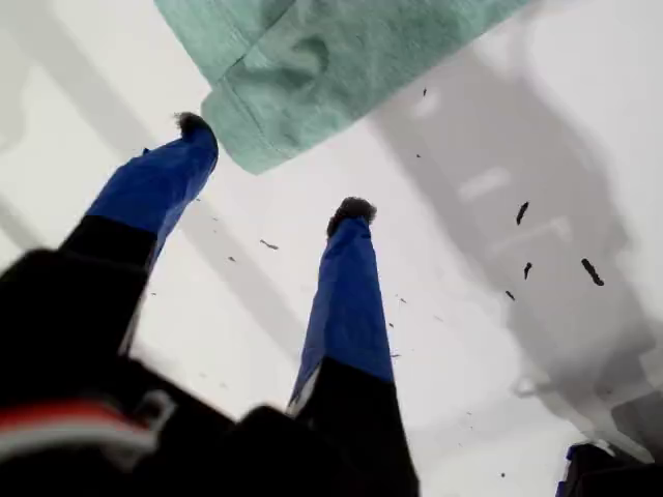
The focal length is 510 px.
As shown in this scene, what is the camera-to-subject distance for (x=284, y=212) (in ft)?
0.745

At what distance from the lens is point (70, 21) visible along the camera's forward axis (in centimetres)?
20.1

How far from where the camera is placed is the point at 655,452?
243mm

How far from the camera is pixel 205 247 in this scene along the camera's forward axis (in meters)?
0.261

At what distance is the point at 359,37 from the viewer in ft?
0.539

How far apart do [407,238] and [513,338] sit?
68mm

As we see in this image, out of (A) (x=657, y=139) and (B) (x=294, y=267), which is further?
(B) (x=294, y=267)

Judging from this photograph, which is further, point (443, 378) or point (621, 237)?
point (443, 378)

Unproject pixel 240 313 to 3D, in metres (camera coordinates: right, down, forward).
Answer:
(-0.049, 0.036, 0.287)

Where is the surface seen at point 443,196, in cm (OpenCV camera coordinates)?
(4.4, -2.0, 19.4)

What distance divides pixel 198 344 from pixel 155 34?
0.193 meters

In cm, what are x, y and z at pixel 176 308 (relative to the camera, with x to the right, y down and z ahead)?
(-9.0, 3.5, 30.5)

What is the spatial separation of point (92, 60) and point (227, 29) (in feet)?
0.222

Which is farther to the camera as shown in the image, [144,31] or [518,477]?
[518,477]

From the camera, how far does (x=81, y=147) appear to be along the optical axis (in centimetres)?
24.5

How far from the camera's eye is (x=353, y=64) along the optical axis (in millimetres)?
171

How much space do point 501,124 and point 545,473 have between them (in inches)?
8.25

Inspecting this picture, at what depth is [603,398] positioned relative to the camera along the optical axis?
0.233 m

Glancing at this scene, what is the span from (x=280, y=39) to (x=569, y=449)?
0.241 meters

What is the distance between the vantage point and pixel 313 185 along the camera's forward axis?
211 mm

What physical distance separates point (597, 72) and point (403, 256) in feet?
0.327
